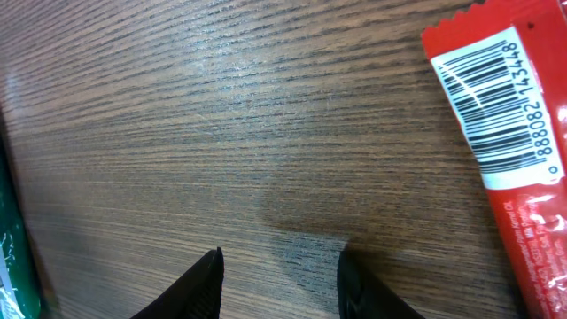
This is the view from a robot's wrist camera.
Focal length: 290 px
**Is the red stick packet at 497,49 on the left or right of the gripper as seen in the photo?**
Right

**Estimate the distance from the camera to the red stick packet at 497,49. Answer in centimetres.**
Approx. 5.8 centimeters

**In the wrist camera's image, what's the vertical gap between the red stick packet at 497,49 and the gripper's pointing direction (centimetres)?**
Up: 6.7 centimeters

